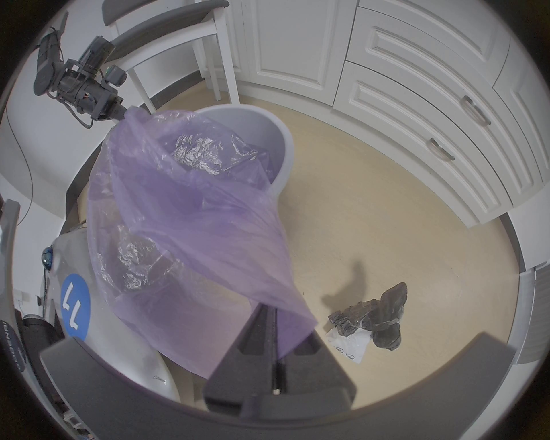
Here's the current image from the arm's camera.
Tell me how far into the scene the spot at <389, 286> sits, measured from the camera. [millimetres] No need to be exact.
310
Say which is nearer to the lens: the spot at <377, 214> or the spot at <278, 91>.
spot at <377, 214>
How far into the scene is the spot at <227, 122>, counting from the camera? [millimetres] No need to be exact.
220
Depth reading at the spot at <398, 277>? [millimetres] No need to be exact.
317
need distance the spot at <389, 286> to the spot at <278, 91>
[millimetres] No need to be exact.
805
